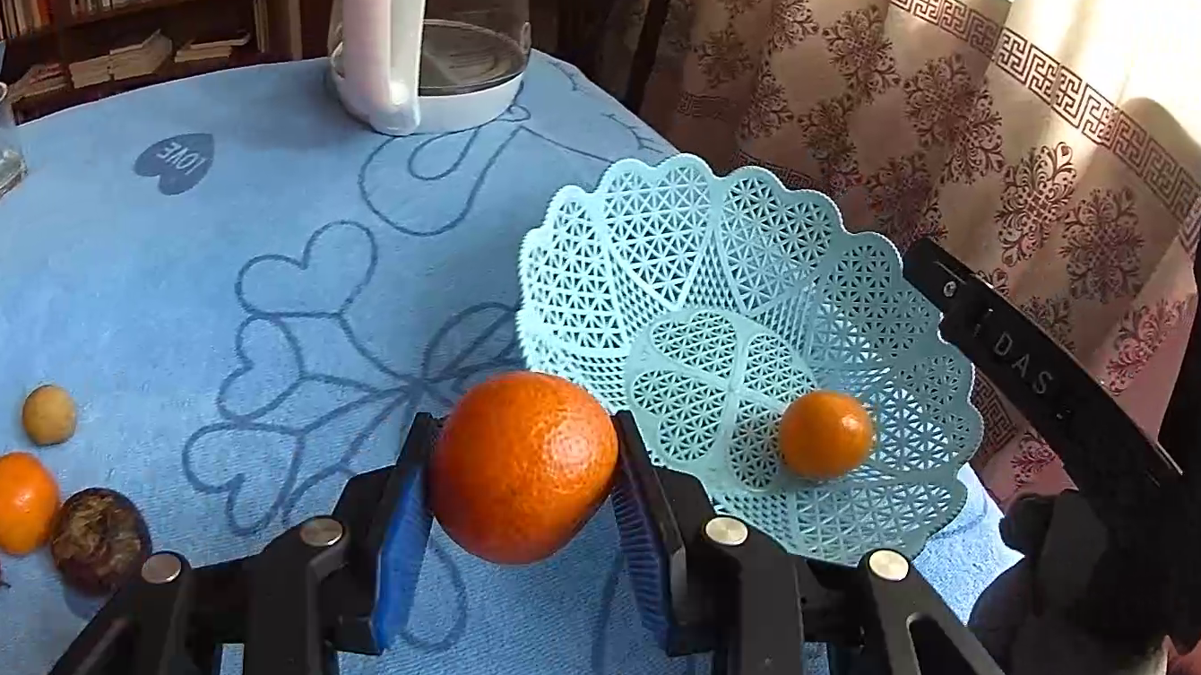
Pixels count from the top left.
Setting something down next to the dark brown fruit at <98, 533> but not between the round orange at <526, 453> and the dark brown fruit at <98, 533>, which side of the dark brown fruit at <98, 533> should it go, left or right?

left

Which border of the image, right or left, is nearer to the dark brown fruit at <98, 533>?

left

